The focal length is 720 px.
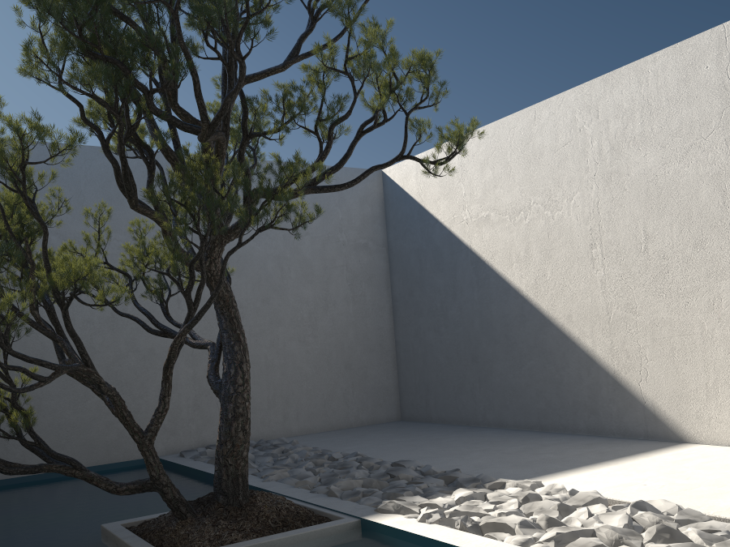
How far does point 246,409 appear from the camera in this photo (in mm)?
3531

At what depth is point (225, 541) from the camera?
3.21 metres

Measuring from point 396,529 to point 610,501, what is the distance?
1.11 metres

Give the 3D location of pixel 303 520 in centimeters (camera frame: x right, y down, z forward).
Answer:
(-30, 123, 349)

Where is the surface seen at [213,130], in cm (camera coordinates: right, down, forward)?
(-61, -57, 290)

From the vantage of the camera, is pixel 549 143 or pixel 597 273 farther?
pixel 549 143

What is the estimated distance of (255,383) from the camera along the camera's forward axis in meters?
6.83

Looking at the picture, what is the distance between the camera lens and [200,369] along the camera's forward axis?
6.55 metres

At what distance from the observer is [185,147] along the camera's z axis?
10.3ft

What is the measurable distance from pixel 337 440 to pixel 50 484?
7.92 feet

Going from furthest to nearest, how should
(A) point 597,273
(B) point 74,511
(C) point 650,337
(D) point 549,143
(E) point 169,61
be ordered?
(D) point 549,143 → (A) point 597,273 → (C) point 650,337 → (B) point 74,511 → (E) point 169,61

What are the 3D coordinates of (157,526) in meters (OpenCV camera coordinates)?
(-1.03, 1.26, 3.48)

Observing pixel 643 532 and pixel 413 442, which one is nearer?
pixel 643 532

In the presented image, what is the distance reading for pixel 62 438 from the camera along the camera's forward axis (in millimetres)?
5818

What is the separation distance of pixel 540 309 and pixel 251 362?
2734 millimetres

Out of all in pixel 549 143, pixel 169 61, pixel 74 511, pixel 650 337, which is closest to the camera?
pixel 169 61

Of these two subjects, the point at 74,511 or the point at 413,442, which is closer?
the point at 74,511

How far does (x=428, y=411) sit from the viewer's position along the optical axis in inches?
288

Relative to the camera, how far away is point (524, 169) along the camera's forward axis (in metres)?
6.24

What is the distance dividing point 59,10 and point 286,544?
2415 millimetres

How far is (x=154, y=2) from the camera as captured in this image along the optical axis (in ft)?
8.20

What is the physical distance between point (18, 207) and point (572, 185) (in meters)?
4.07

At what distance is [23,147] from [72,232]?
12.3ft
